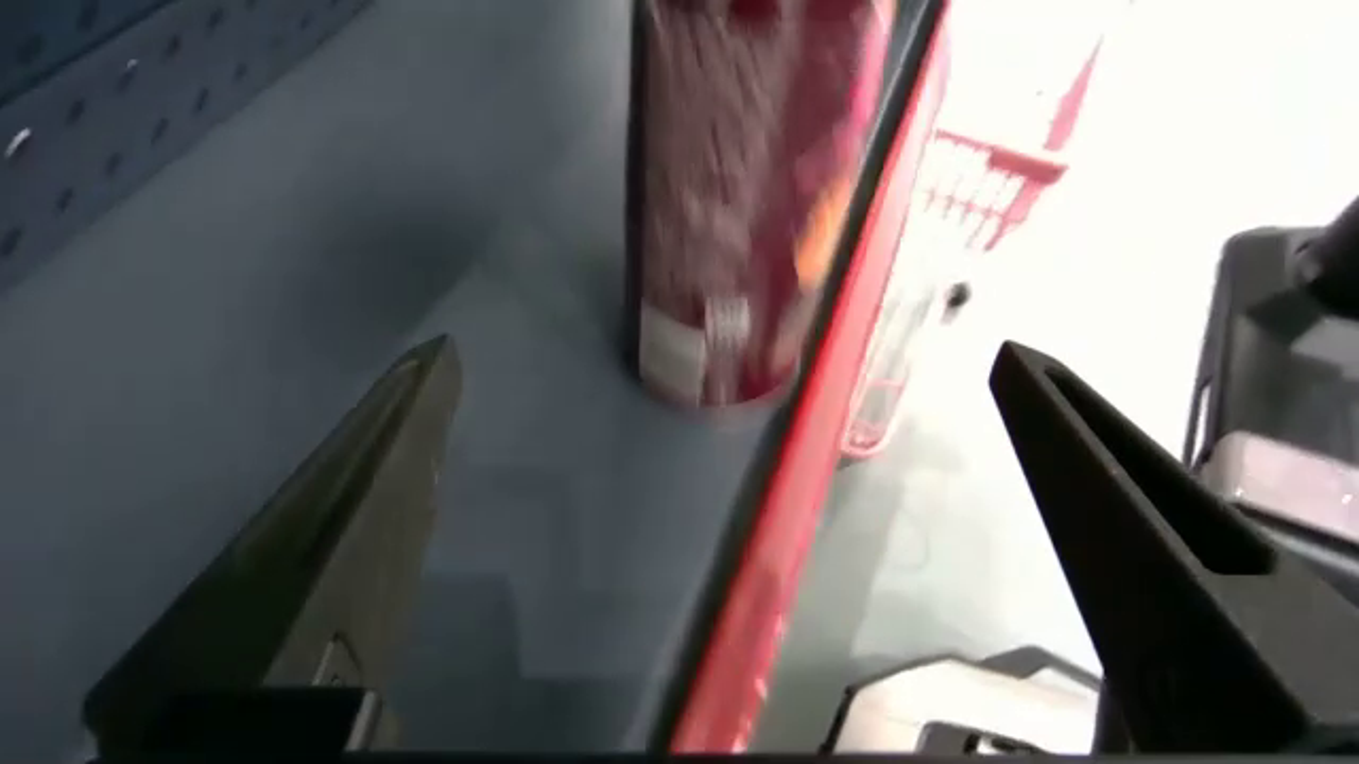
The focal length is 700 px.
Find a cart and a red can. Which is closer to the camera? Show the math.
Cart: at (992, 160), depth ≈ 67.9 cm
Red can: at (757, 73), depth ≈ 14.1 cm
Compare the depths: 14.1 < 67.9
Closer: red can
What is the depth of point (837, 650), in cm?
107.5
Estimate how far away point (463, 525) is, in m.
0.22
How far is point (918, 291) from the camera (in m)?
1.47
